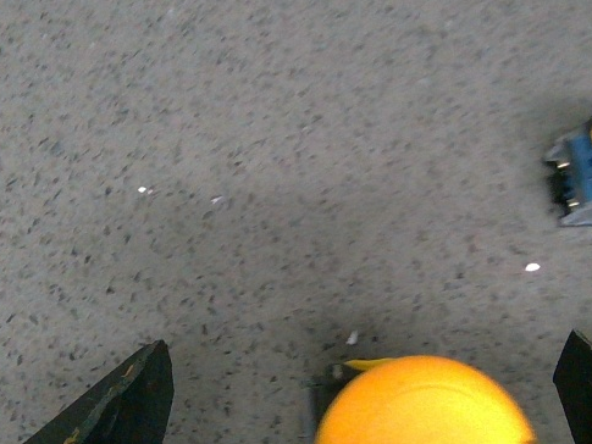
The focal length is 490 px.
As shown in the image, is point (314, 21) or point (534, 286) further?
point (314, 21)

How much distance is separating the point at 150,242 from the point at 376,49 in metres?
0.117

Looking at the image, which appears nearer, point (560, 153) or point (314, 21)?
point (560, 153)

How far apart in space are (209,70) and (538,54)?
137 millimetres

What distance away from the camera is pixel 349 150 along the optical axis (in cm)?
18.2

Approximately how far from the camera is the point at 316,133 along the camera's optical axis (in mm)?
183

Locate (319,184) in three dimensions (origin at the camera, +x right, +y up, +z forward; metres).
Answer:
(0.008, 0.013, 0.175)

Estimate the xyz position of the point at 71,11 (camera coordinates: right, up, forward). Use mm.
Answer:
(-87, 82, 196)

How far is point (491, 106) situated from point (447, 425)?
15.1 cm

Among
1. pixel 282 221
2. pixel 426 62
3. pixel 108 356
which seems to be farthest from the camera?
pixel 426 62

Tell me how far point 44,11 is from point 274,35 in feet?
0.291

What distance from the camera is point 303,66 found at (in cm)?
19.4

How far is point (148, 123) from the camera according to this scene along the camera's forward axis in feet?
0.590

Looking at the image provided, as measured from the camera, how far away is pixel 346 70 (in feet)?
0.640

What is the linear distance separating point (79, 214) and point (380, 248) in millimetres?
102

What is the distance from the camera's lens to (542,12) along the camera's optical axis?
8.41 inches

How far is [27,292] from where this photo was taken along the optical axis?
155mm

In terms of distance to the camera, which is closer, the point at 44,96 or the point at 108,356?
the point at 108,356

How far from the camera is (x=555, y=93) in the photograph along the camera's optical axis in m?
0.197

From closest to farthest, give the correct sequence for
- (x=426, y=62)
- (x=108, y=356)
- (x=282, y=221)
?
(x=108, y=356) < (x=282, y=221) < (x=426, y=62)

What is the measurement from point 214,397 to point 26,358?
0.190ft

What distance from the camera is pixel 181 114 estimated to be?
182 mm

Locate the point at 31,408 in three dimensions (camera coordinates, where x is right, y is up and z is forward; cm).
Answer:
(-7.8, -5.5, 14.2)
